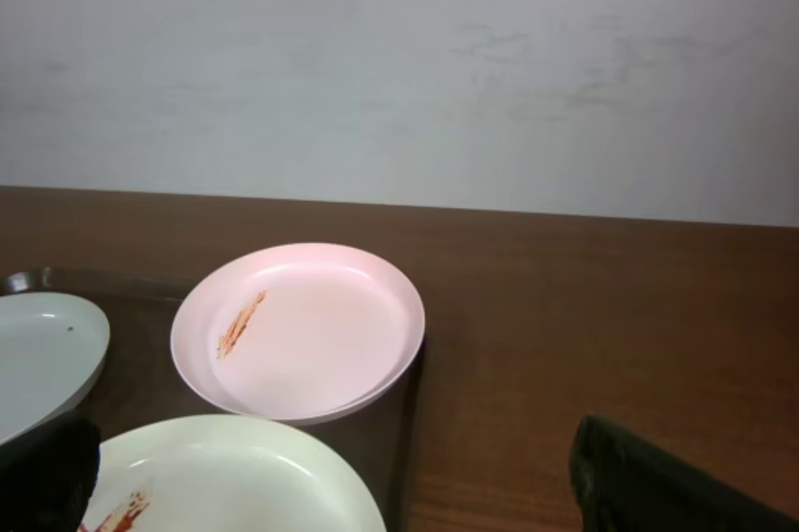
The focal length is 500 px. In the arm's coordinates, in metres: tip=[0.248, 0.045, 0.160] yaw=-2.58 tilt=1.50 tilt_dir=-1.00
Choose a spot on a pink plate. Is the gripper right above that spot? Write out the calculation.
Pink plate: pixel (299, 332)
Spot straight below the gripper: below the picture
Gap right in the picture ≈ -0.037 m
Gap up in the picture ≈ 0.256 m
Picture right, in the arm's axes = (cos(yaw), sin(yaw)) = (cos(-2.58), sin(-2.58)) = (-0.846, -0.533)
Picture up, in the arm's axes = (-sin(yaw), cos(yaw)) = (0.533, -0.846)
Move = gap right × picture right + gap up × picture up = -0.037 × (-0.846, -0.533) + 0.256 × (0.533, -0.846) = (0.168, -0.197) m
Goal = tip + move = (0.248, 0.045) + (0.168, -0.197) = (0.416, -0.152) m
Length of the move = √(0.168² + (-0.197)²) = 0.259 m
Lined up (within 0.02 m)? 0.259 ≥ 0.02, so no
